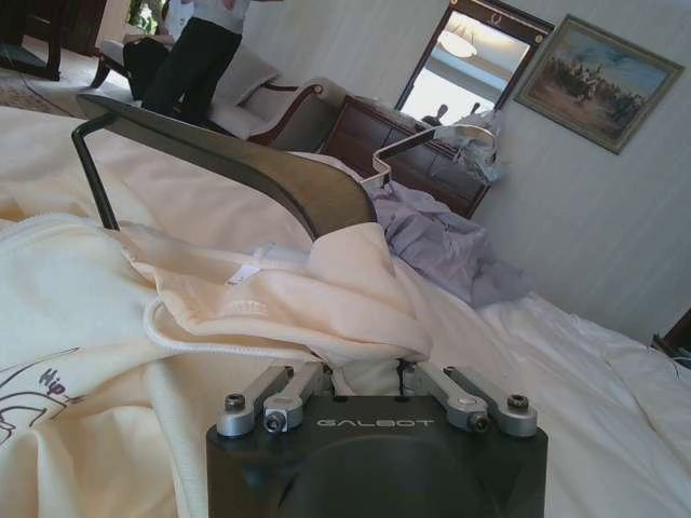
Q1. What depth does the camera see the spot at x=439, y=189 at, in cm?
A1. 280 centimetres

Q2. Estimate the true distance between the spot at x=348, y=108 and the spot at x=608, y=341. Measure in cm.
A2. 224 centimetres

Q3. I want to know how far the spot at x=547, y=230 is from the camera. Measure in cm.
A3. 306 centimetres

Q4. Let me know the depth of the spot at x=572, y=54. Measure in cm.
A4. 281 centimetres

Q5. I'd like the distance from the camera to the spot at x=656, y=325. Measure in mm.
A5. 2919 millimetres

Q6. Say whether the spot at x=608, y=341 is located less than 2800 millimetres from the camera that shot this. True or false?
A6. true

